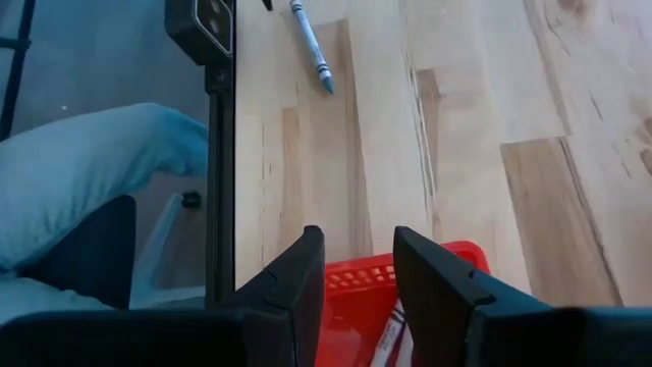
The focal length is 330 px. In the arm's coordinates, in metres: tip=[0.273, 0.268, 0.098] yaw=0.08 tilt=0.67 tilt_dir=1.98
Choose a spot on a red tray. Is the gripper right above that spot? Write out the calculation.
Red tray: at (356, 280)
Spot straight below the gripper: (381, 251)
Gap right in the picture ≈ -0.017 m
Gap up in the picture ≈ -0.014 m
Picture right, in the arm's axes = (cos(yaw), sin(yaw)) = (cos(0.08), sin(0.08)) = (0.997, 0.080)
Picture up, in the arm's axes = (-sin(yaw), cos(yaw)) = (-0.080, 0.997)
Move = gap right · picture right + gap up · picture up = -0.017 · (0.997, 0.080) + (-0.014) · (-0.080, 0.997) = (-0.016, -0.015) m
New position = tip + move = (0.273, 0.268) + (-0.016, -0.015) = (0.257, 0.253) m
Length of the move = √((-0.016)² + (-0.015)²) = 0.022 m
Lined up (within 0.02 m)? 0.022 ≥ 0.02, so no
